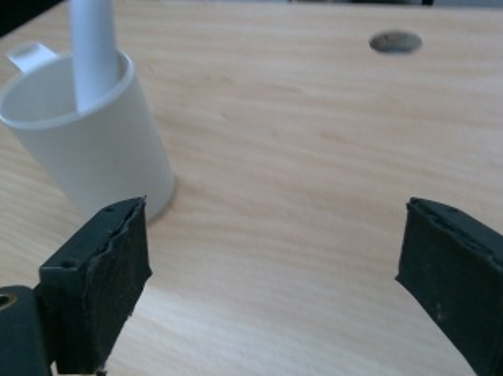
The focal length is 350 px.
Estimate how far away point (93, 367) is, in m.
0.068
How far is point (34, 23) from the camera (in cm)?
54.7
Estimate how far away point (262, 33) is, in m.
0.408
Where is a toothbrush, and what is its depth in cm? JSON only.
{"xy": [93, 49], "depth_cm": 19.3}
